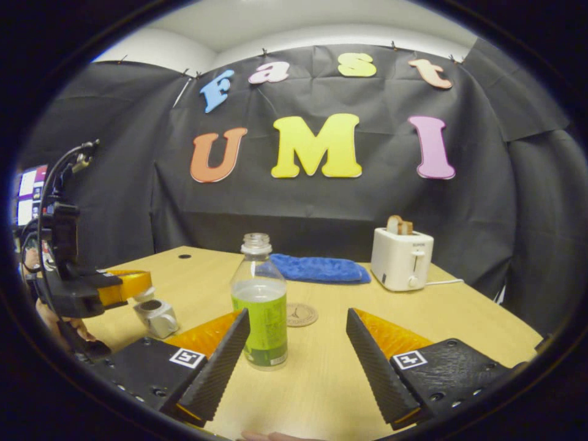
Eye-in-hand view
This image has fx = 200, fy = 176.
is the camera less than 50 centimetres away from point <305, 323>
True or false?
True

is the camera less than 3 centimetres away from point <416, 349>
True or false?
False

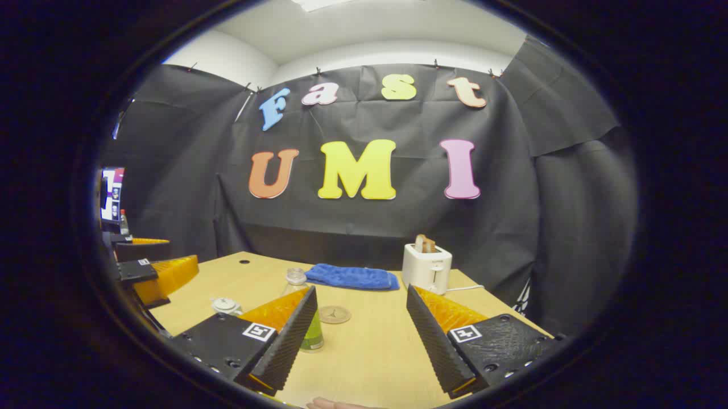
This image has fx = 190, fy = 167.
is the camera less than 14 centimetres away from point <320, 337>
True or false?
False

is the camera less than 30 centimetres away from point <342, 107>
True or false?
False

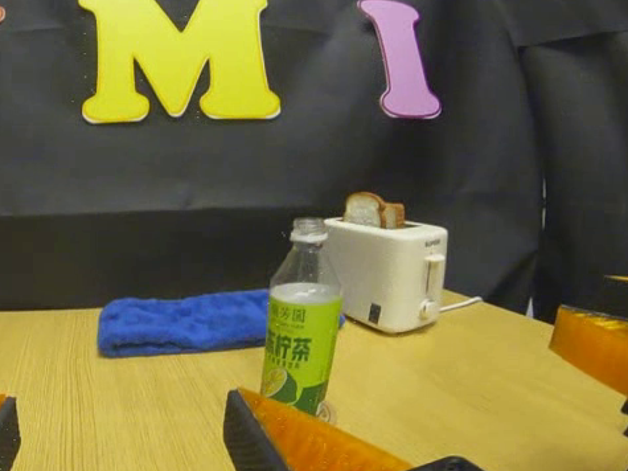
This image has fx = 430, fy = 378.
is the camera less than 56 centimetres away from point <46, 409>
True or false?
True

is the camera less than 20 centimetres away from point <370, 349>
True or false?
False

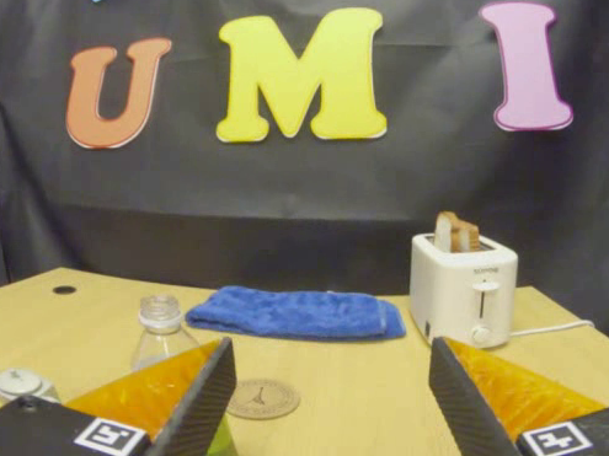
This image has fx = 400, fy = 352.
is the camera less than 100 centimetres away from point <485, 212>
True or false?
True

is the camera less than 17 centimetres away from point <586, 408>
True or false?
True

